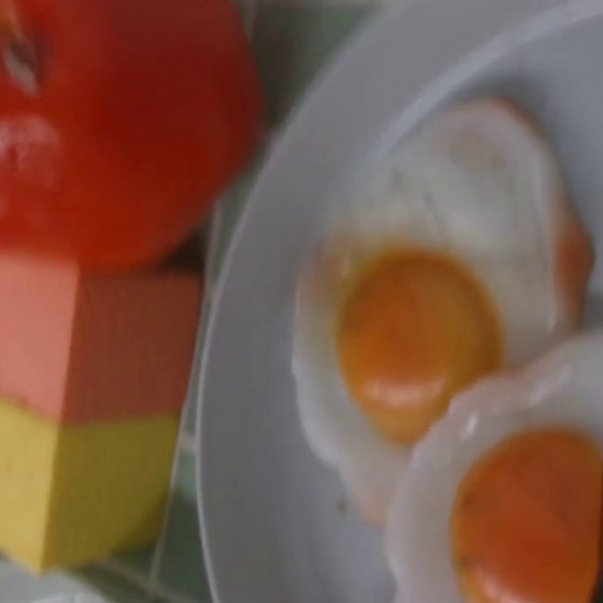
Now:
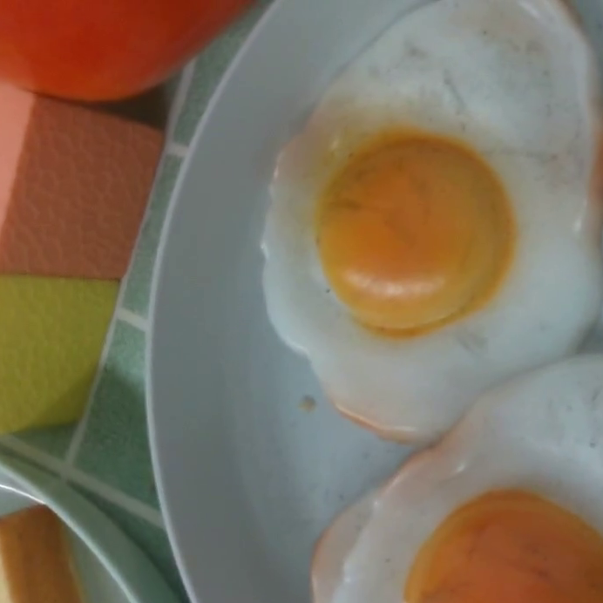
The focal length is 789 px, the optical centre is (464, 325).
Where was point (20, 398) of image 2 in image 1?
[100, 528]
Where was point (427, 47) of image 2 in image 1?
[406, 177]
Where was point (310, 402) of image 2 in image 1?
[342, 506]
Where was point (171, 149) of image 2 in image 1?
[209, 292]
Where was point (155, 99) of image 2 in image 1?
[195, 244]
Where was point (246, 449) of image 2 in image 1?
[292, 556]
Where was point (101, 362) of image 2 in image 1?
[170, 488]
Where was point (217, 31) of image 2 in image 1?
[226, 193]
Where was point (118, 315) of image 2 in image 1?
[181, 443]
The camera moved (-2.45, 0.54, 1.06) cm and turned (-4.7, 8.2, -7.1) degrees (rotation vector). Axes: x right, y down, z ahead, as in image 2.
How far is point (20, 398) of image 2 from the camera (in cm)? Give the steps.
In image 1: (100, 528)
Lens distortion: small
With the camera's turn undone = (100, 528) rotated by (4.7, -8.2, 7.1) degrees = (-61, 418)
Parallax in x = -61 - 20 = -81 px
Pixels from centre = -61 - 464 = -525 px
Depth = (focal length * move right - pixels from centre * move ahead) / parallax = (789 * (-2.45) - (-525) * 1.06) / (-81) = (-1933.05 - (-556.5)) / (-81) = -1376.55 / (-81) = 17.0 cm
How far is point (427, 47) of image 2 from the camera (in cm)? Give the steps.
In image 1: (406, 177)
Lens distortion: small
With the camera's turn undone = (406, 177) rotated by (4.7, -8.2, 7.1) degrees = (312, 92)
Parallax in x = 312 - 427 = -115 px
Pixels from centre = 312 - 464 = -152 px
Depth = (focal length * move right - pixels from centre * move ahead) / parallax = (789 * (-2.45) - (-152) * 1.06) / (-115) = (-1933.05 - (-161.12)) / (-115) = -1771.93 / (-115) = 15.4 cm
